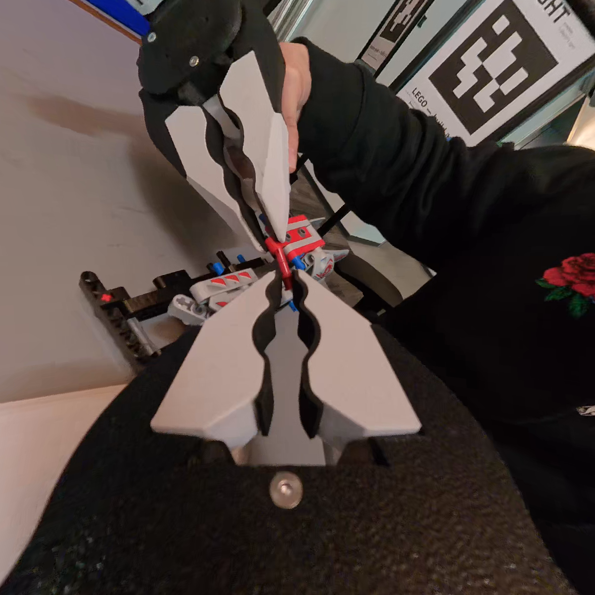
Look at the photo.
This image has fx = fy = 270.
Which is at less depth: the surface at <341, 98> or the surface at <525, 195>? the surface at <341, 98>
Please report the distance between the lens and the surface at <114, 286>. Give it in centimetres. 16.3 cm
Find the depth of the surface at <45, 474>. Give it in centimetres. 10.3 cm
